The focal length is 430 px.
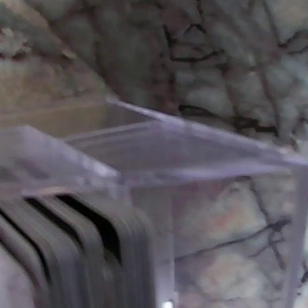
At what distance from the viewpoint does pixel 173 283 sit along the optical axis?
15.1 centimetres

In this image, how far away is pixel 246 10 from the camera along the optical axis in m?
0.129

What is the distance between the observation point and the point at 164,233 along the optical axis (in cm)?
14.2

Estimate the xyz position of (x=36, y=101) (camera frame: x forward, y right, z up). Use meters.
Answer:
(0.119, -0.033, 0.015)

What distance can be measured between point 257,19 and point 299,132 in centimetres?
4.3

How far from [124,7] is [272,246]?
104mm

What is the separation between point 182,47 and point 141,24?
0.048ft

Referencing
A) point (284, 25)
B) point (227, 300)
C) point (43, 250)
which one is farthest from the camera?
point (227, 300)

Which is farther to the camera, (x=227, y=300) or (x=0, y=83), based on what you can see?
(x=227, y=300)

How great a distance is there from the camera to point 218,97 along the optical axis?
0.135m

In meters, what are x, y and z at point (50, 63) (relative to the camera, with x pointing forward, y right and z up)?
(0.117, -0.029, 0.026)

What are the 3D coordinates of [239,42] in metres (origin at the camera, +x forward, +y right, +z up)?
(0.131, 0.028, 0.035)

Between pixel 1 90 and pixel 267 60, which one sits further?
pixel 267 60

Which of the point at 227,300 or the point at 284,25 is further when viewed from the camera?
the point at 227,300

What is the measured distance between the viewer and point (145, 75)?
0.126 meters

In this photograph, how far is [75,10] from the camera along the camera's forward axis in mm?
114

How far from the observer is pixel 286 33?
136 mm

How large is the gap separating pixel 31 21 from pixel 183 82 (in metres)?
0.049

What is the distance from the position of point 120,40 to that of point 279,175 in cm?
7.5

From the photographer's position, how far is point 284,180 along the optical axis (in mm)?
152

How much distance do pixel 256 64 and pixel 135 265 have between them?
0.089 metres

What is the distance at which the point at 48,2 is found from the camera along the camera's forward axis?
4.39 inches

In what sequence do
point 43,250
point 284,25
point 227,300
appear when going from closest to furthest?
point 43,250 → point 284,25 → point 227,300
